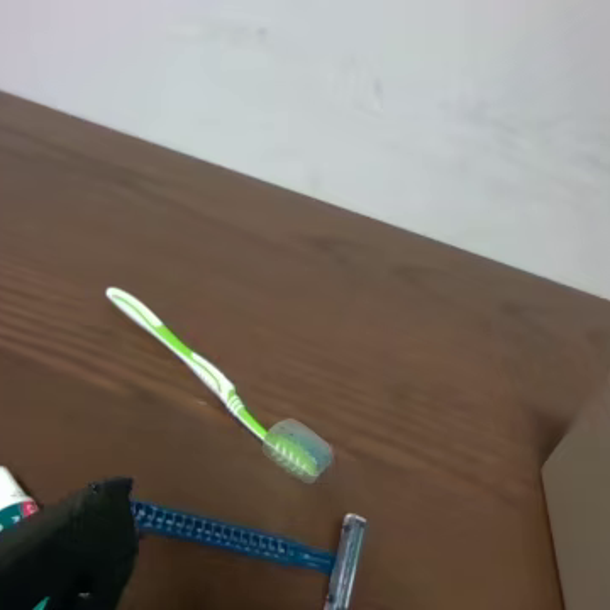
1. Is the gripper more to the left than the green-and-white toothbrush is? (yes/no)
no
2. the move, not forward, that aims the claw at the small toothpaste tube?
left: 154 millimeters, then down: 95 millimeters
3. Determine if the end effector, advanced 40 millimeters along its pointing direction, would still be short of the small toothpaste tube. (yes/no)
yes
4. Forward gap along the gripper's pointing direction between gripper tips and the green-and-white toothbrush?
~162 millimeters
